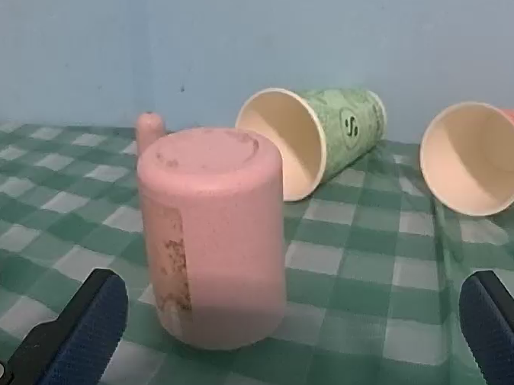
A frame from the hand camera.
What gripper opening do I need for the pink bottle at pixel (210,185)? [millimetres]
Maybe 64 mm.
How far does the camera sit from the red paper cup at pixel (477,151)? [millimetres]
Close to 363 mm.
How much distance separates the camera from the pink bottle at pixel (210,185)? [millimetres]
Roughly 188 mm.
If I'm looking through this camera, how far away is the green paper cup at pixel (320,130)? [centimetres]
Its depth is about 32.3 cm.
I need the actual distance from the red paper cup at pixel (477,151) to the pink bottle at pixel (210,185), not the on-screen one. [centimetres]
approx 25.3 cm
